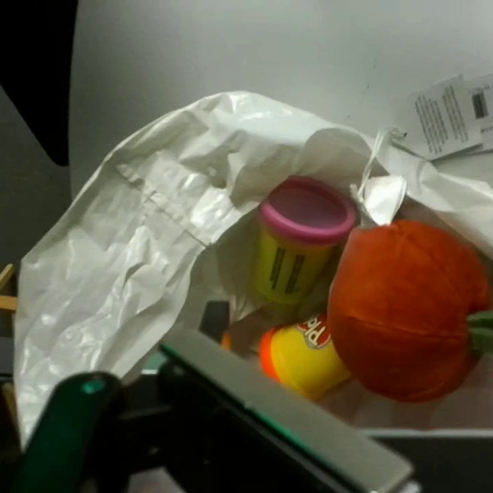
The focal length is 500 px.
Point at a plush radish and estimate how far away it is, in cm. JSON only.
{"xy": [406, 308], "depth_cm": 20.4}
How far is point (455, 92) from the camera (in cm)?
23.6
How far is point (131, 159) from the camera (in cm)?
24.0
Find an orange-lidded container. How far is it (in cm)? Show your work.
Location: (310, 359)
Endpoints: (286, 327), (318, 398)
Size in the image = √((318 - 286)² + (398 - 327)²) = 78 px
Actual size ≈ 4.2 cm
Distance = focal length · actual size / size in the image = 500 · 4.2 / 78 = 26.9 cm
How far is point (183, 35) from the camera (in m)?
0.293
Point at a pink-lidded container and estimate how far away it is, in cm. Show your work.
Location: (288, 266)
Endpoints: (258, 221), (327, 265)
Size in the image = √((327 - 258)² + (265 - 221)²) = 82 px
Actual size ≈ 4.3 cm
Distance = focal length · actual size / size in the image = 500 · 4.3 / 82 = 26.2 cm
